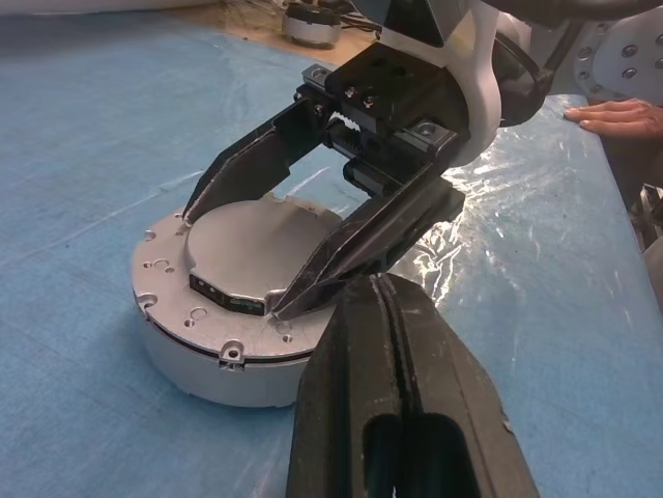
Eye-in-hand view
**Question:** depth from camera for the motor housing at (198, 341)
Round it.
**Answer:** 13 cm

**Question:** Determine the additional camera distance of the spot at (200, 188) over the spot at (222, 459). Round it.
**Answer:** 3 cm

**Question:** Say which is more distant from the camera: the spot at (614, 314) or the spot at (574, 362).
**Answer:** The spot at (614, 314)

